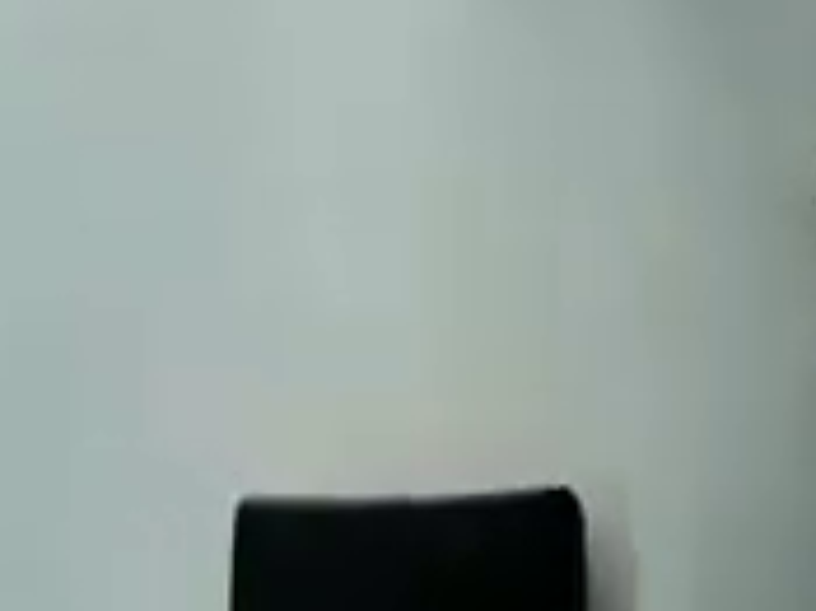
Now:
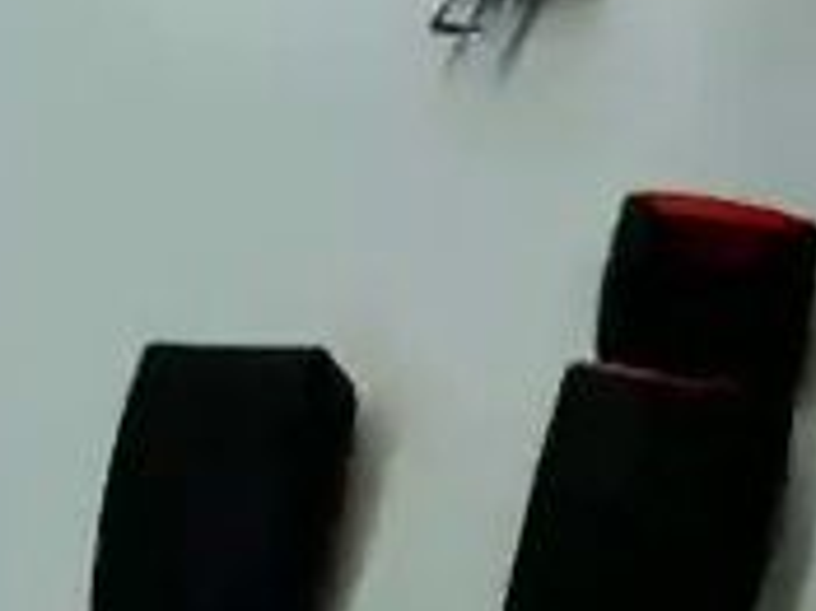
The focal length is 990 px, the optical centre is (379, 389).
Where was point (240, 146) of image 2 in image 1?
[184, 125]
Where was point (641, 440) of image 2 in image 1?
out of view
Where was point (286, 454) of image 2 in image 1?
out of view
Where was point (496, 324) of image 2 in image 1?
[691, 331]
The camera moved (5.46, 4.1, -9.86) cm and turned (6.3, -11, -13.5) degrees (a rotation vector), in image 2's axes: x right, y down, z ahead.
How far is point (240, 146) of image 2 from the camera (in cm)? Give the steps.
In image 1: (184, 125)
Lens distortion: too large to triangulate
Estimated depth ~ 31.0 cm
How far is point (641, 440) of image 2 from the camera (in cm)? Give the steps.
In image 1: out of view, so can't triangulate
Estimated depth ~ 19.5 cm
